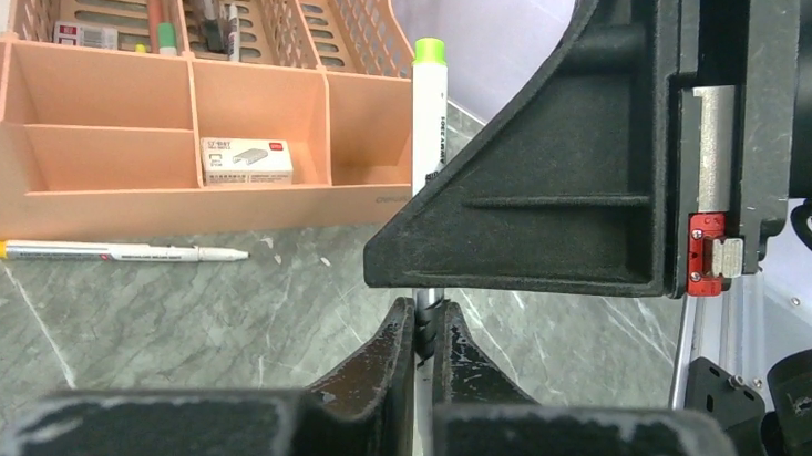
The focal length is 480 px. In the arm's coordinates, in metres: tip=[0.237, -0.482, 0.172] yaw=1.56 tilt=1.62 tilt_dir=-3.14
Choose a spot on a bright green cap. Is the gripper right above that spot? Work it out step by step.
Bright green cap: at (428, 48)
Going straight down, the gripper lands at: (432, 312)
Offset right in the image ~ -0.023 m
Offset up in the image ~ 0.050 m
Image right, in the arm's axes = (cos(yaw), sin(yaw)) = (cos(1.56), sin(1.56)) = (0.011, 1.000)
Image up, in the arm's axes = (-sin(yaw), cos(yaw)) = (-1.000, 0.011)
Move = offset right * image right + offset up * image up = -0.023 * (0.011, 1.000) + 0.050 * (-1.000, 0.011) = (-0.050, -0.022) m
Target = tip + move = (0.237, -0.482) + (-0.050, -0.022) = (0.187, -0.504) m
Distance to move = sqrt((-0.050)**2 + (-0.022)**2) = 0.055 m
Lined up (within 0.02 m)? 0.055 >= 0.02, so no
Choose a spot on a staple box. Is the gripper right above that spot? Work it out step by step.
Staple box: at (239, 159)
Going straight down, the gripper lands at: (432, 312)
Offset right in the image ~ -0.102 m
Offset up in the image ~ 0.166 m
Image right, in the arm's axes = (cos(yaw), sin(yaw)) = (cos(1.56), sin(1.56)) = (0.011, 1.000)
Image up, in the arm's axes = (-sin(yaw), cos(yaw)) = (-1.000, 0.011)
Move = offset right * image right + offset up * image up = -0.102 * (0.011, 1.000) + 0.166 * (-1.000, 0.011) = (-0.167, -0.100) m
Target = tip + move = (0.237, -0.482) + (-0.167, -0.100) = (0.070, -0.582) m
Distance to move = sqrt((-0.167)**2 + (-0.100)**2) = 0.195 m
Lined up (within 0.02 m)? 0.195 >= 0.02, so no
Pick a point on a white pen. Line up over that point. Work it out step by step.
White pen: at (53, 250)
Going straight down, the gripper lands at: (432, 312)
Offset right in the image ~ -0.180 m
Offset up in the image ~ 0.092 m
Image right, in the arm's axes = (cos(yaw), sin(yaw)) = (cos(1.56), sin(1.56)) = (0.011, 1.000)
Image up, in the arm's axes = (-sin(yaw), cos(yaw)) = (-1.000, 0.011)
Move = offset right * image right + offset up * image up = -0.180 * (0.011, 1.000) + 0.092 * (-1.000, 0.011) = (-0.094, -0.179) m
Target = tip + move = (0.237, -0.482) + (-0.094, -0.179) = (0.143, -0.661) m
Distance to move = sqrt((-0.094)**2 + (-0.179)**2) = 0.202 m
Lined up to begin with (within 0.02 m)? 0.202 >= 0.02, so no
